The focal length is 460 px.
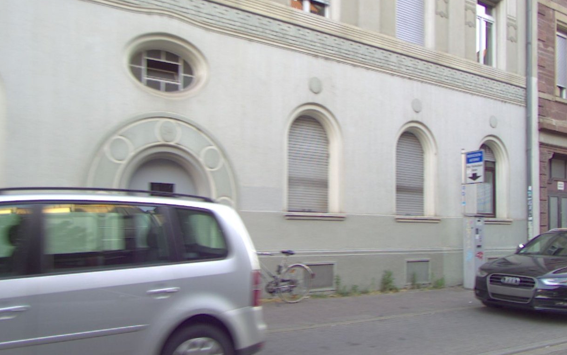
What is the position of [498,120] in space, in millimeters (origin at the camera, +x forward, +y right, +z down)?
(12879, 5782, -1444)

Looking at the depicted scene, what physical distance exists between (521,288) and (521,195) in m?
7.00

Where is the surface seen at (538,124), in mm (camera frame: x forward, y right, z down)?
(13566, 7193, -1415)

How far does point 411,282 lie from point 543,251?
3.03 meters

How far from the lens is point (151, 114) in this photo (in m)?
7.56

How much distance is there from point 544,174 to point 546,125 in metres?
1.48

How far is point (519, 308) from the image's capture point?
7.71 m

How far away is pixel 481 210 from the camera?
12773 mm

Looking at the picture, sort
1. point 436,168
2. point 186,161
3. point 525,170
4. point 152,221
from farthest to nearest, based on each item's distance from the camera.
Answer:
point 525,170, point 436,168, point 186,161, point 152,221

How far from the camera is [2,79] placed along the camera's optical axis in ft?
21.1

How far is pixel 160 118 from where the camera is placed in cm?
763

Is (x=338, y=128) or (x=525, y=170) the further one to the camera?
(x=525, y=170)

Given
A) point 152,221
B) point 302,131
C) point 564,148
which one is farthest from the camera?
point 564,148

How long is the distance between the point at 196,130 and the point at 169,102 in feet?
2.05

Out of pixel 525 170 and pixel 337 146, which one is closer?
pixel 337 146

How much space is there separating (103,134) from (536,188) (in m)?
11.8

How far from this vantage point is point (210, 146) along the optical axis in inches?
319

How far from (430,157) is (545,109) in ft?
16.6

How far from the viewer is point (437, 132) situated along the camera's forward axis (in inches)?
452

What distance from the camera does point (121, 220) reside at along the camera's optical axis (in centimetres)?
464

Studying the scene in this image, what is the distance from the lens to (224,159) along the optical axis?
27.0 ft

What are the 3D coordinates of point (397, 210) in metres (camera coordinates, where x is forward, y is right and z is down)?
(10.68, 2.61, 0.74)
